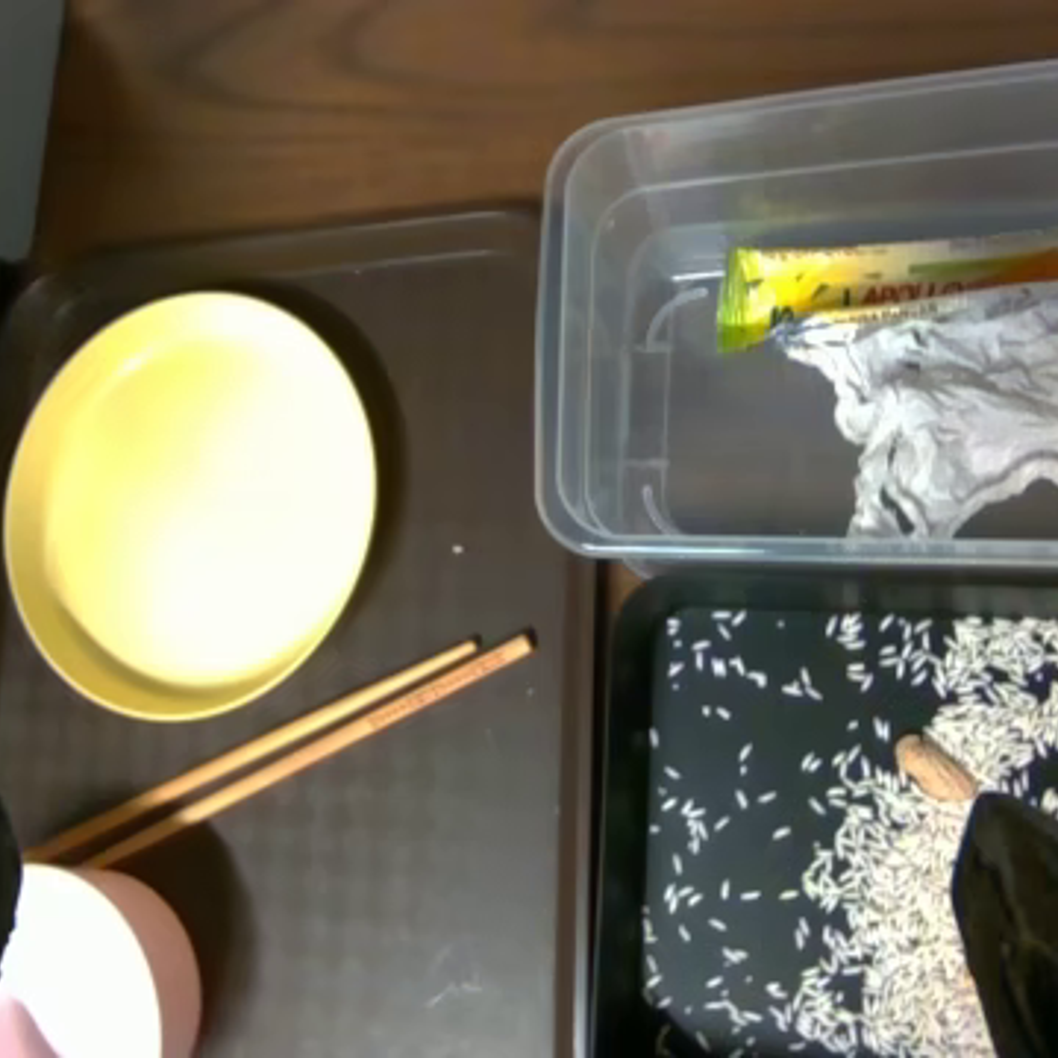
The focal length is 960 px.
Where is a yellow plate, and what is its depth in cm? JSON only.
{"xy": [192, 495], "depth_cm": 42.7}
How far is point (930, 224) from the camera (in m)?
0.323
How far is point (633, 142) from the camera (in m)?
0.287
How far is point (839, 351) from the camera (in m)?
0.331
